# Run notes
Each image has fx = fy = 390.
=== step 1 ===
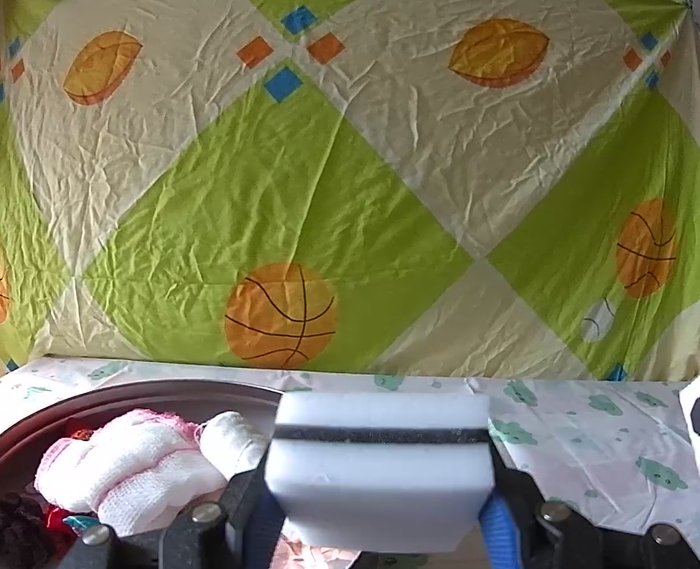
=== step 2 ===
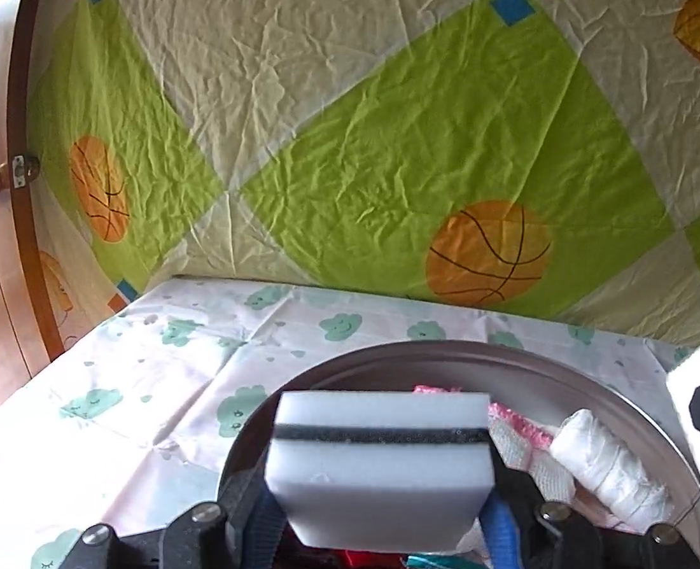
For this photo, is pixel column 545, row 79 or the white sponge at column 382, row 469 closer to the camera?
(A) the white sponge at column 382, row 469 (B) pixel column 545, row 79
A
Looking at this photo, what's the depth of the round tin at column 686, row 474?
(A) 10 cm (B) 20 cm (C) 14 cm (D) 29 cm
C
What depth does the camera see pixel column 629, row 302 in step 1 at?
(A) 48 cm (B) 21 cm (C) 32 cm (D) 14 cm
A
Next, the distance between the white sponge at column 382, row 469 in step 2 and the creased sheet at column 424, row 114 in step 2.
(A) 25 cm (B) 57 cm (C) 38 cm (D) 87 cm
C
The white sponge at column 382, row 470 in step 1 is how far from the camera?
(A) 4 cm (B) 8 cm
B
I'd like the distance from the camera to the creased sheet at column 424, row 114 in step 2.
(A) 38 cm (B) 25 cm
A
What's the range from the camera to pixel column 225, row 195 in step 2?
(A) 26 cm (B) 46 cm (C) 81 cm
B
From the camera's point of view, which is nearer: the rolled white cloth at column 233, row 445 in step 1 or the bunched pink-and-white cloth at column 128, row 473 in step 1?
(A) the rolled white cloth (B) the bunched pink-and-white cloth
B
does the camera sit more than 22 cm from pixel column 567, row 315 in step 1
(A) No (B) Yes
B
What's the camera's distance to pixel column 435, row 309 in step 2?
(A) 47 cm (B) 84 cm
A
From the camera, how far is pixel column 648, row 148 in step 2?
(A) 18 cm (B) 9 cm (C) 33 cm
C
